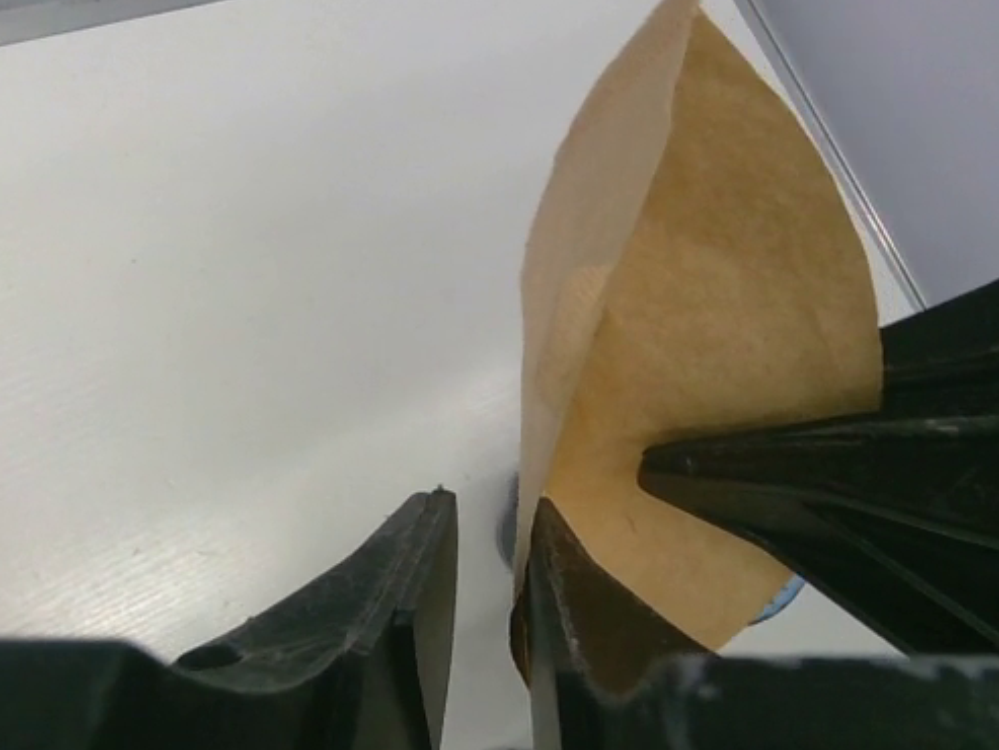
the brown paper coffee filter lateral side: right
